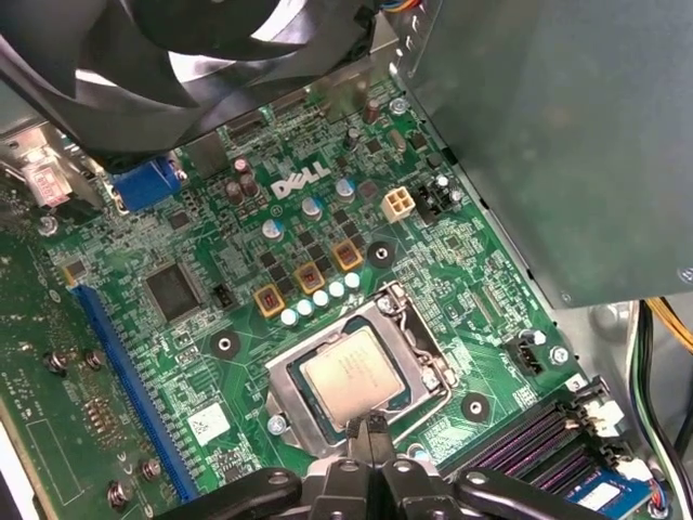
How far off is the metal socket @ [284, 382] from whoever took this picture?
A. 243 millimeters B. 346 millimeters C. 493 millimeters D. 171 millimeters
D
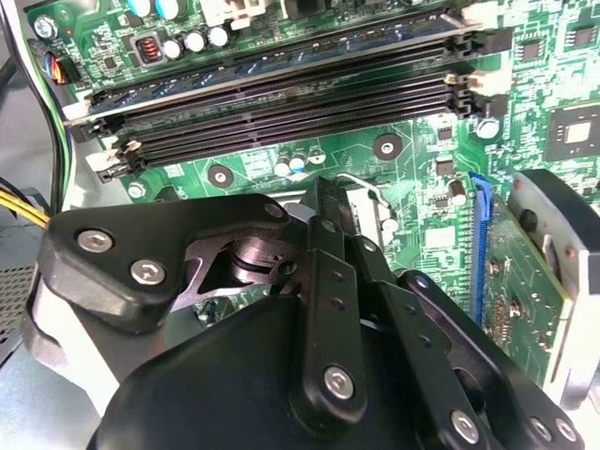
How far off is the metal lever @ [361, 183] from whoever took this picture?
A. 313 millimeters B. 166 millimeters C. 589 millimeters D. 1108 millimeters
B
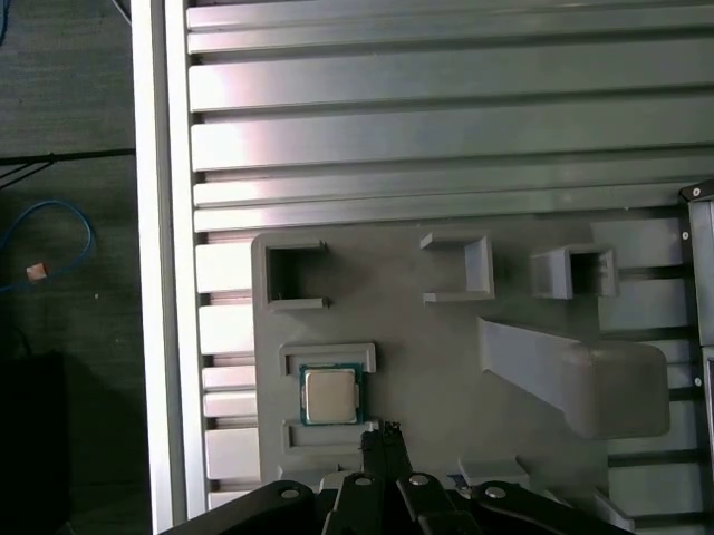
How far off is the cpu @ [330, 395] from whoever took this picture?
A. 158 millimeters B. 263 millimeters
B
